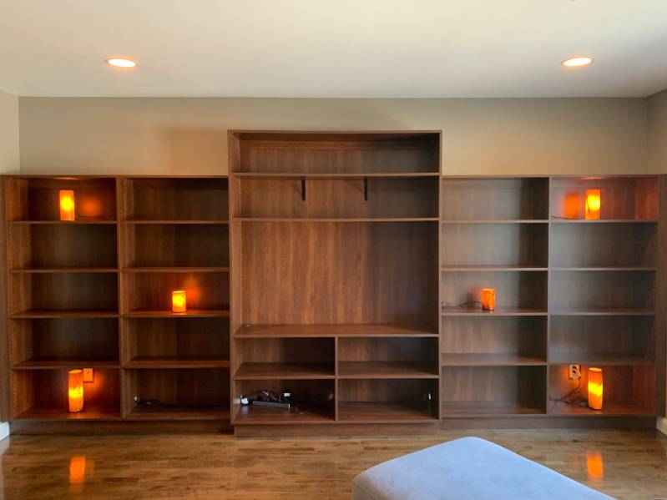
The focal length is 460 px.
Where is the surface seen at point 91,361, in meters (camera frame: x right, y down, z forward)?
(-1.81, 0.83, 3.46)

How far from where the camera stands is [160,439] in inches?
131

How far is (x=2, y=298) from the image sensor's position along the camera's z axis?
3.27 m

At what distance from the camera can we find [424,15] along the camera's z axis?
2.19 m

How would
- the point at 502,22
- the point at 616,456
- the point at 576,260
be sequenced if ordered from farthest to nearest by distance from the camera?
the point at 576,260 → the point at 616,456 → the point at 502,22

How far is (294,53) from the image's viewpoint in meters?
2.67

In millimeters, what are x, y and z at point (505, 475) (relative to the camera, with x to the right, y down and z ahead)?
(715, 937, 1923)

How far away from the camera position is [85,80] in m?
3.16

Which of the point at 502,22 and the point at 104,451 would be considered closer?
the point at 502,22

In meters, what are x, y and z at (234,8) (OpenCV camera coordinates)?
(-0.45, -1.10, 2.12)

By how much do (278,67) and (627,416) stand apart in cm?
349

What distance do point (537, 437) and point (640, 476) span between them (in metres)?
0.65

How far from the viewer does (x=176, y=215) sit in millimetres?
3538

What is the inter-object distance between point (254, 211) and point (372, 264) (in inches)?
39.6

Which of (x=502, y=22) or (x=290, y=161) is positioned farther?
(x=290, y=161)

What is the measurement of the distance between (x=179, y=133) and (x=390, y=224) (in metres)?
1.77

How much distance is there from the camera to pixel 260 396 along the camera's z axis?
356 centimetres

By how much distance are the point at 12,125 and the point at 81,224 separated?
0.92m

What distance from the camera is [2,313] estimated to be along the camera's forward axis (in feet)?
10.8

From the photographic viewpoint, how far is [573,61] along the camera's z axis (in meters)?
2.79

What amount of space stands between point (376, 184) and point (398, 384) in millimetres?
1574

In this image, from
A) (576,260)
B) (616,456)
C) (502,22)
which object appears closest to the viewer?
(502,22)
